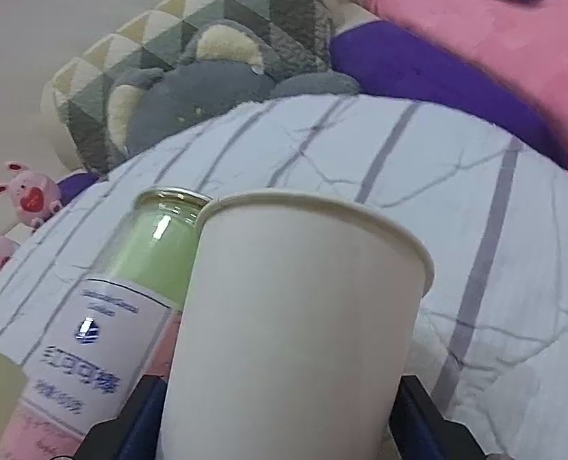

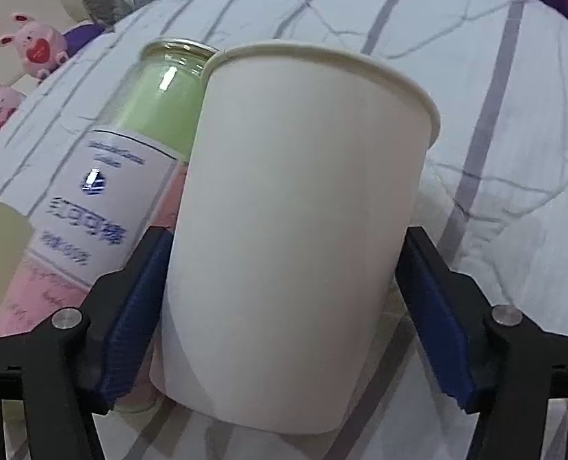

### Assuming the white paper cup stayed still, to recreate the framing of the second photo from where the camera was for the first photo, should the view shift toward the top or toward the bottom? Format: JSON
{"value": "toward the bottom"}

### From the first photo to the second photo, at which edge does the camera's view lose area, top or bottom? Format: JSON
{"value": "top"}

